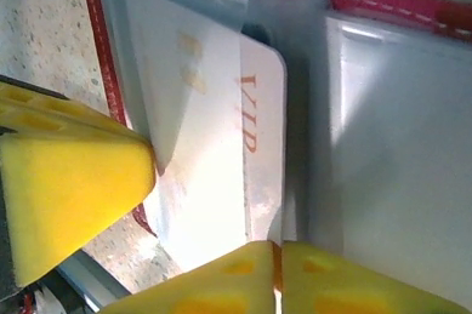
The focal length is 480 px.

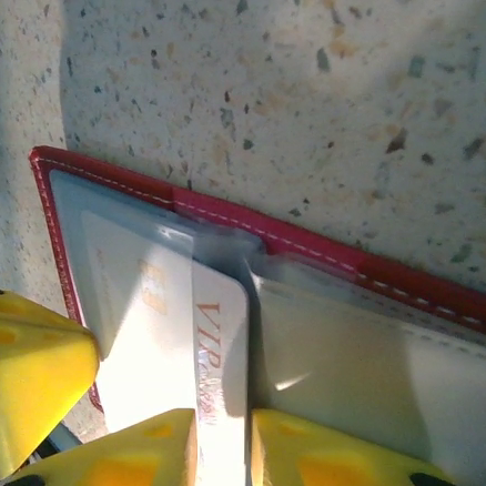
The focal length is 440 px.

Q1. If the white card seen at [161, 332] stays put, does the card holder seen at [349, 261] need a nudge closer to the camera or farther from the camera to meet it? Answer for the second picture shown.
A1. Farther.

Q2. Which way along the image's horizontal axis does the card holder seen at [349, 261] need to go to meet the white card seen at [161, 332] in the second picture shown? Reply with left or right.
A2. Left.

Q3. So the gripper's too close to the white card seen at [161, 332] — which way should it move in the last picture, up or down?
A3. Down.

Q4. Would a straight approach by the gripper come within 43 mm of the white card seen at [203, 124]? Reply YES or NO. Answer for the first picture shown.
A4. YES.

